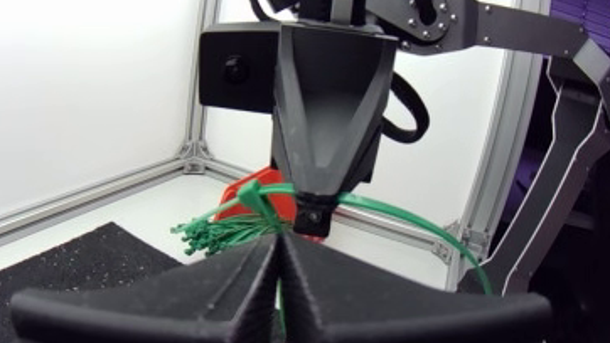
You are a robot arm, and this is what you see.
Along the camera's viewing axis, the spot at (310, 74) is 15 cm out.
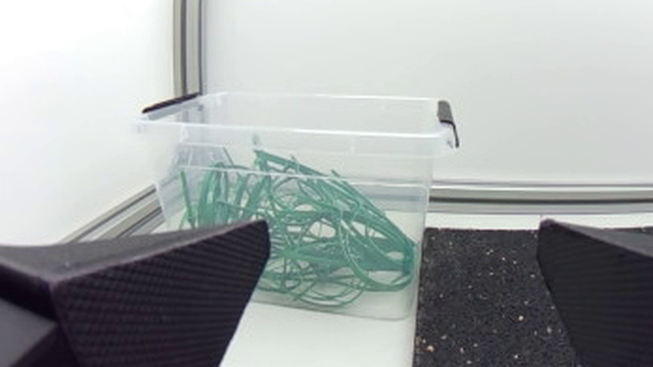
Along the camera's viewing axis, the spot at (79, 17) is 41 cm out.
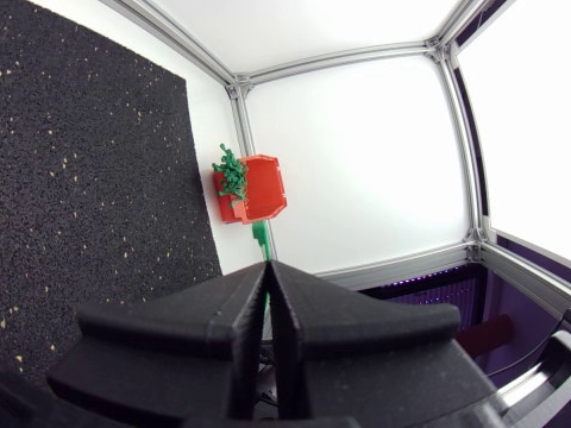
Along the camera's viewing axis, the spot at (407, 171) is 83 cm out.
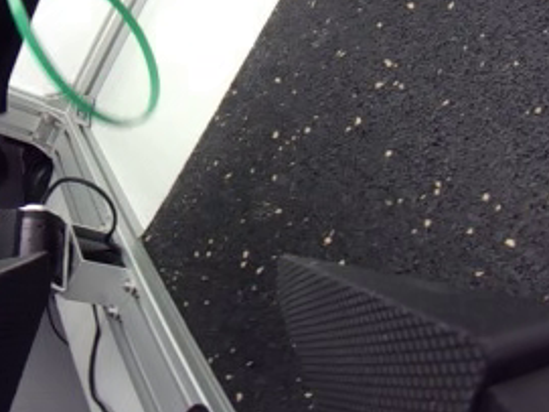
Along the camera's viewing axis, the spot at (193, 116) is 51 cm out.
